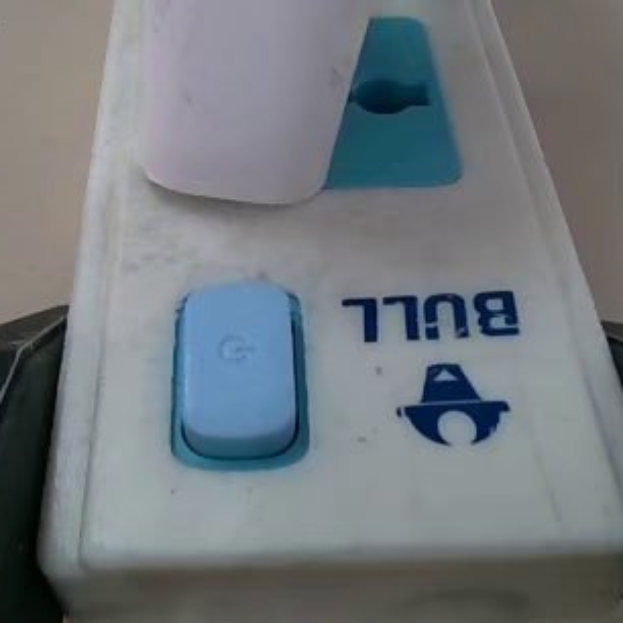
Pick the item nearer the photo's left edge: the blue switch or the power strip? the blue switch
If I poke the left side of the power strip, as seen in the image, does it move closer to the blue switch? no
